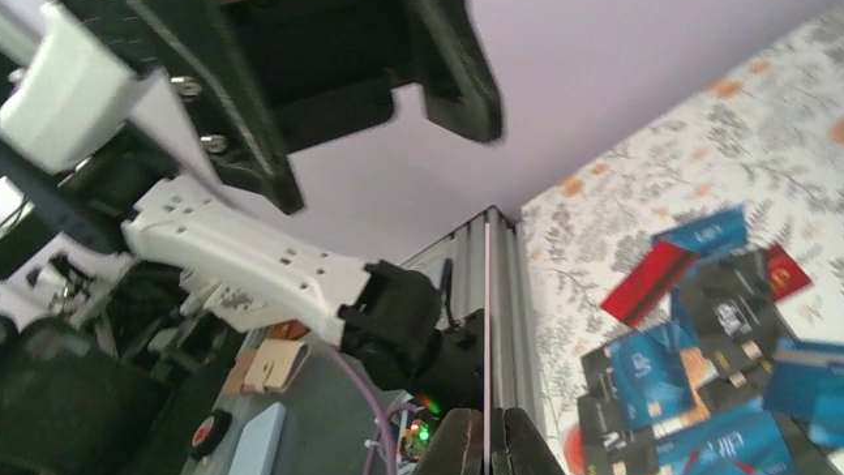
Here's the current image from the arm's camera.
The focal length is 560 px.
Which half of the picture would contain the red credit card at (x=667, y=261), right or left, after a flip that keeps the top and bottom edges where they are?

Left.

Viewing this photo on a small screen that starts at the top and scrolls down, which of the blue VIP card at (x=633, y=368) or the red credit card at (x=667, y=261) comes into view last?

The blue VIP card.

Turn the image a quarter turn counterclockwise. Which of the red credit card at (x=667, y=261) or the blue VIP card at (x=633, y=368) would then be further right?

The blue VIP card.

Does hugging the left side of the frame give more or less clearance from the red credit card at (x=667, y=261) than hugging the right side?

More.

